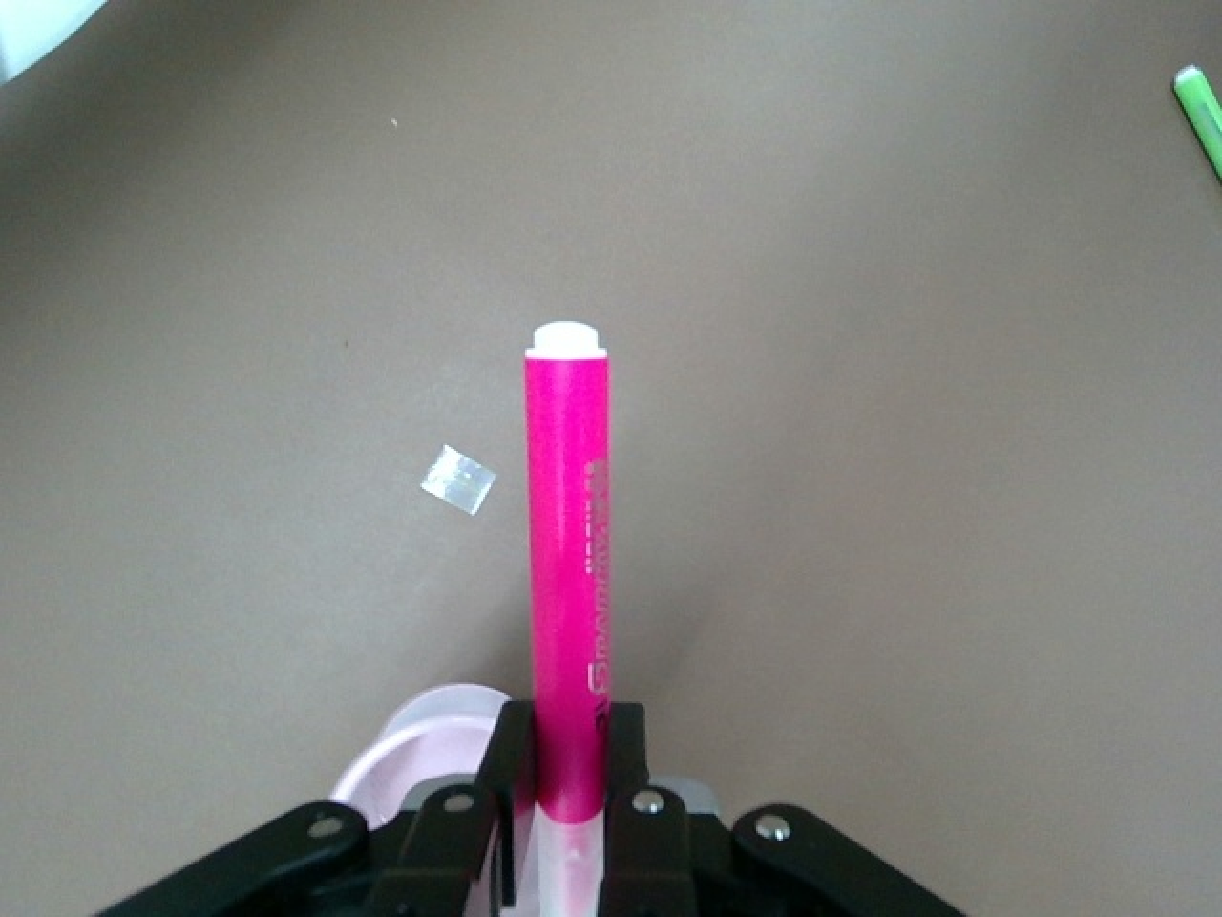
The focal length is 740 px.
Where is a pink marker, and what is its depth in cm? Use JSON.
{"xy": [566, 362], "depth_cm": 13.6}
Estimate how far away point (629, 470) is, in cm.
36.6
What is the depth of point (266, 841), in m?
0.11
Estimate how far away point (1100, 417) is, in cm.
41.7
